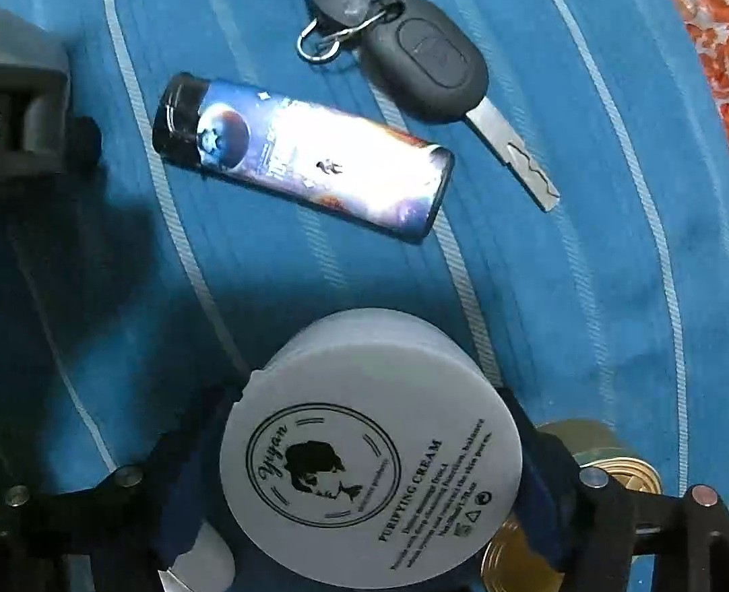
Query: How do the surface at (474, 254) and the cream jar @ (371, 460) compare, which is closer to the camera? Answer in a sentence.
Result: In the comparison between the surface at (474, 254) and the cream jar @ (371, 460), the closer to the camera is the cream jar @ (371, 460).
Query: Looking at this photo, what's the depth of the surface at (50, 372)? Answer in a sentence.
Result: The surface at (50, 372) has a depth from the camera of 11.6 centimetres.
Query: What's the depth of the surface at (444, 395) in this frame? Answer in a sentence.
Result: From the lens, the surface at (444, 395) is about 8.0 centimetres away.
